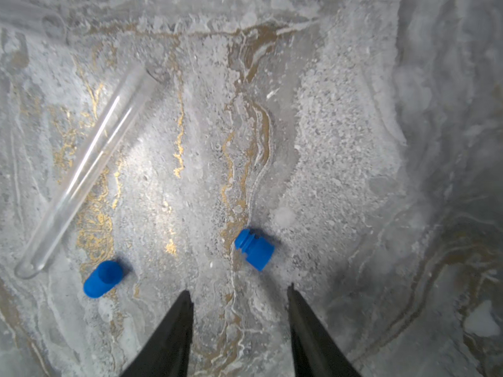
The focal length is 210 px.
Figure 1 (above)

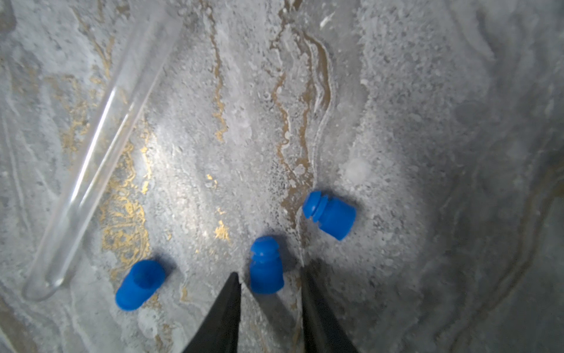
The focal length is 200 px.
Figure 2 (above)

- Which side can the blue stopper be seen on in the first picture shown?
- Left.
